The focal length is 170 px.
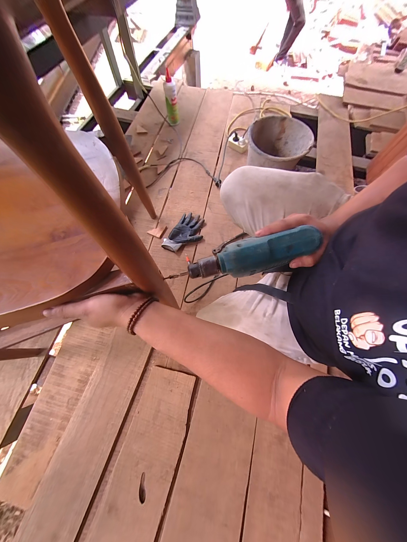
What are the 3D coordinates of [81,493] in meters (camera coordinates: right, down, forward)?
(-0.324, 0.592, 0.463)

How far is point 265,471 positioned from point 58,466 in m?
0.576

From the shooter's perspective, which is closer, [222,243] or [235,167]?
[222,243]

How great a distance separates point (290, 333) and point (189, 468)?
481 millimetres

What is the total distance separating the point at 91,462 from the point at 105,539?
0.522 feet

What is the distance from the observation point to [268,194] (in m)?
0.390

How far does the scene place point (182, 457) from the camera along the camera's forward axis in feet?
1.626

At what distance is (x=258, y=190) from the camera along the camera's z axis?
39.4 cm

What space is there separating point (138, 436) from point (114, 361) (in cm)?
22.4

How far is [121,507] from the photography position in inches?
18.01

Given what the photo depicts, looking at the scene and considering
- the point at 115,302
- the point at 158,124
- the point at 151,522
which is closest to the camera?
the point at 115,302

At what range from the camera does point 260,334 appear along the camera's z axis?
1.379 ft

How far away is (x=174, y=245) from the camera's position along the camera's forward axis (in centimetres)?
73.6

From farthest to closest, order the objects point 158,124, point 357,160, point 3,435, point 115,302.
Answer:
point 158,124 > point 357,160 > point 3,435 > point 115,302

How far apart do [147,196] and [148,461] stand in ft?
2.739

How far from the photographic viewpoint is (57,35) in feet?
0.786

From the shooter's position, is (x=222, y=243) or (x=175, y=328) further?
(x=222, y=243)

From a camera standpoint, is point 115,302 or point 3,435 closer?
point 115,302

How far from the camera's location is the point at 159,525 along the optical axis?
1.468ft

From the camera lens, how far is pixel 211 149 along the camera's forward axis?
99.1 centimetres

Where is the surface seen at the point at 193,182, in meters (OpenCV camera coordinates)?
(-0.052, -0.463, 0.908)

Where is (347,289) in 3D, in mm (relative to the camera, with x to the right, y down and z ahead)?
(163, 20, 197)

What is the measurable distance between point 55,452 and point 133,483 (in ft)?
0.792
